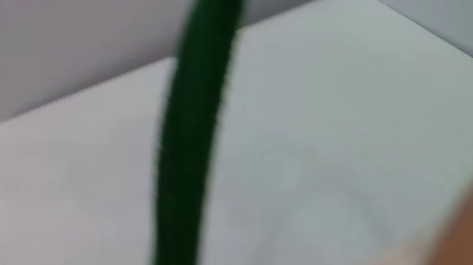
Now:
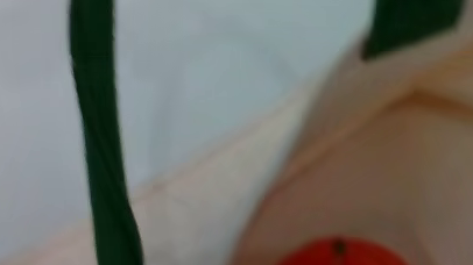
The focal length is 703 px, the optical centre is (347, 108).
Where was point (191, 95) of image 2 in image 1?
[285, 245]
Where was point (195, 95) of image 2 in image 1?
[289, 245]
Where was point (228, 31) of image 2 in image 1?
[330, 178]
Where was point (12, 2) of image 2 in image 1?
[115, 135]
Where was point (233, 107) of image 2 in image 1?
[330, 262]
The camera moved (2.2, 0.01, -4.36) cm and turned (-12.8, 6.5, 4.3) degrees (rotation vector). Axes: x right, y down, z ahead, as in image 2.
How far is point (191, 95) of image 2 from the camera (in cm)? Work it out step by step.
Same point in image 1: (285, 245)
Lens distortion: small
With the camera's turn undone = (285, 245) rotated by (12.8, -6.5, -4.3) degrees = (210, 94)
Disparity in x = 210 - 191 = 19 px
Pixels from centre = 210 - 347 = -137 px
Depth = (focal length · move right - pixels from centre · move ahead) / disparity = (703 · 2.2 - (-137) · (-4.36)) / 19 = (1546.6 - 597.32) / 19 = 949.28 / 19 = 50.0 cm
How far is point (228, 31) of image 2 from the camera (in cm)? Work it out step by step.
Same point in image 1: (330, 178)
Lens distortion: small
With the camera's turn undone = (330, 178) rotated by (12.8, -6.5, -4.3) degrees = (249, 24)
Disparity in x = 249 - 228 = 21 px
Pixels from centre = 249 - 347 = -98 px
Depth = (focal length · move right - pixels from centre · move ahead) / disparity = (703 · 2.2 - (-98) · (-4.36)) / 21 = (1546.6 - 427.28) / 21 = 1119.32 / 21 = 53.3 cm
